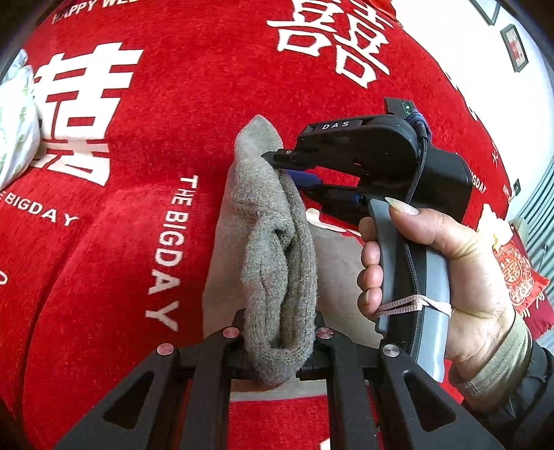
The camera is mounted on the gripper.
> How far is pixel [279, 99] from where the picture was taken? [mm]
297 millimetres.
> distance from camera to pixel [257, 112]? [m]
0.299 metres.
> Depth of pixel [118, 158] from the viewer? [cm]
30.0 centimetres.
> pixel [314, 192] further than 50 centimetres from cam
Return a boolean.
False
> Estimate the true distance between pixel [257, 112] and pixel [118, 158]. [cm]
27.2 centimetres.
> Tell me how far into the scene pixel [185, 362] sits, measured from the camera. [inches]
2.6 inches.
